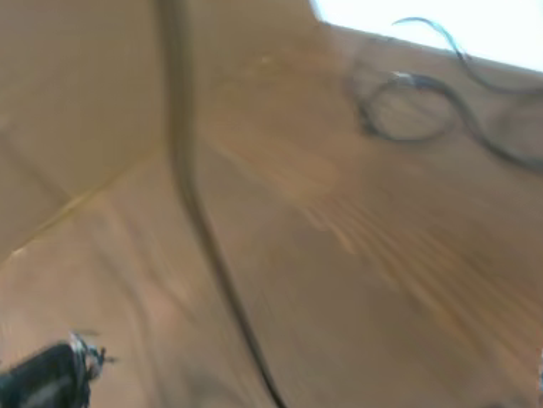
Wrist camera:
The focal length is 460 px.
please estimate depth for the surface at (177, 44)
Roughly 83.4 cm.
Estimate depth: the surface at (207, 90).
Roughly 89.7 cm.
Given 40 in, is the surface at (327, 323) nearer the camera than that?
Yes.
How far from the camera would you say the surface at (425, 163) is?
Roughly 56.0 cm.
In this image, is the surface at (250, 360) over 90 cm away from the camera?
No.
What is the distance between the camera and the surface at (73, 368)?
Roughly 8.8 cm.
